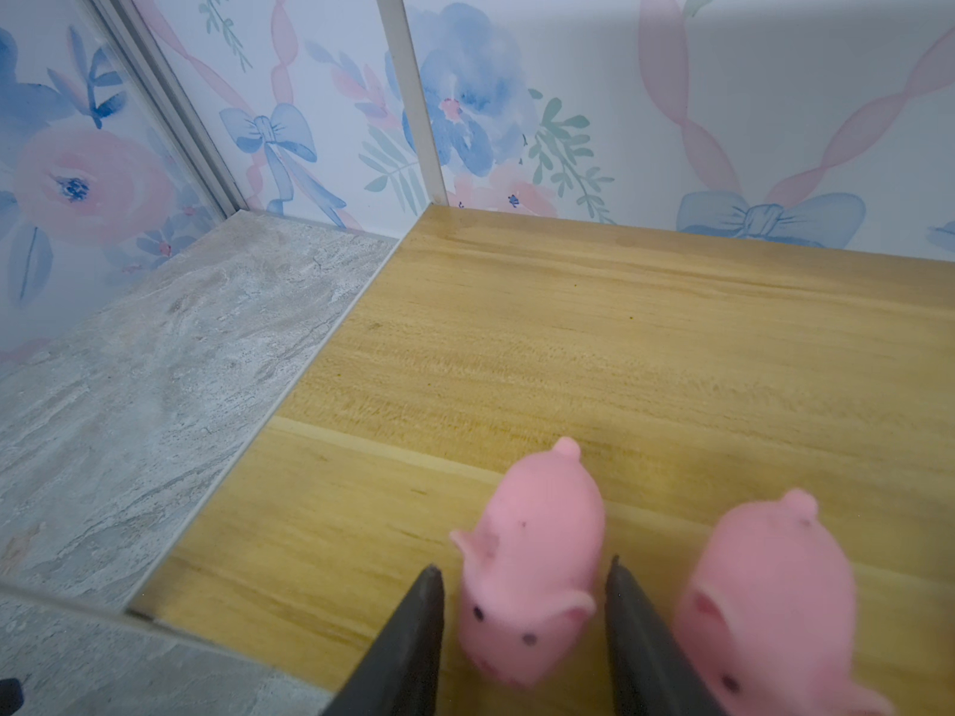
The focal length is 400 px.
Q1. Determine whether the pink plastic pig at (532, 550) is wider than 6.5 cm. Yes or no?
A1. no

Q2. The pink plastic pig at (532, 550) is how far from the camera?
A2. 87 mm

